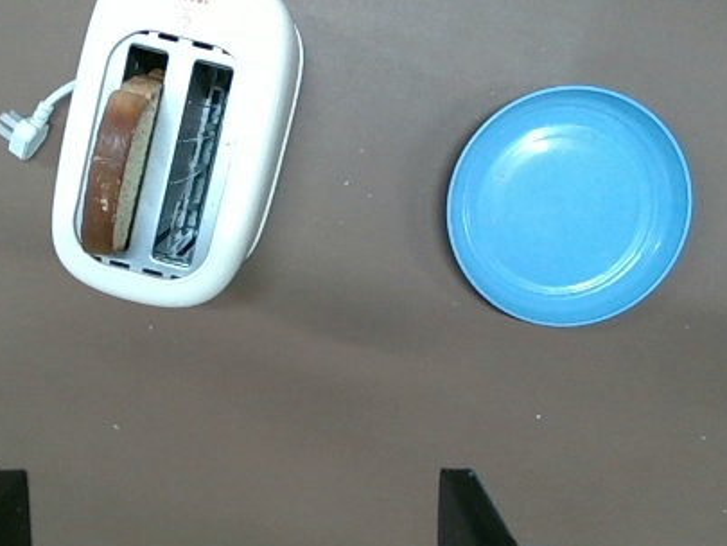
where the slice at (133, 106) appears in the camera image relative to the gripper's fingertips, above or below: Above.
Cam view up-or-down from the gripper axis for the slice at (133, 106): Up.
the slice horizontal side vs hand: Left.
